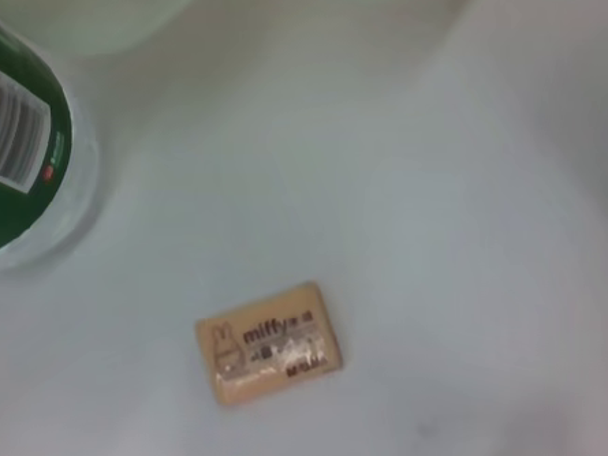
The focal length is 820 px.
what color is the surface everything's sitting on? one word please white
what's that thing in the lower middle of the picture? it's a small tan rectangular block, maybe an eraser, with miffy printed on it.
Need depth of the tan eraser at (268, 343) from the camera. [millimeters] 199
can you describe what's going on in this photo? it's a slightly blurry close view looking down at a pale, mostly empty surface. a small tan block with a bunny drawing and the word miffy on it lies near the bottom, and part of something clear and green with a barcode label shows at the left edge. a pale, out-of-focus shape runs along the top.
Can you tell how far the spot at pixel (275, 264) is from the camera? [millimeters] 213
